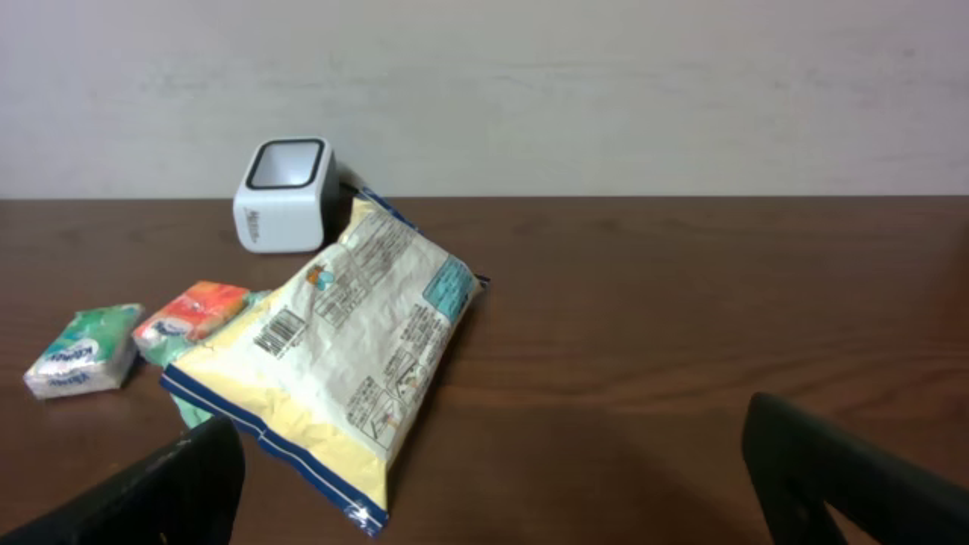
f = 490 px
Question: Teleop here — fingers closer to the packet located at (82, 365) or the snack bag located at (314, 370)?
(A) the packet
(B) the snack bag
Answer: B

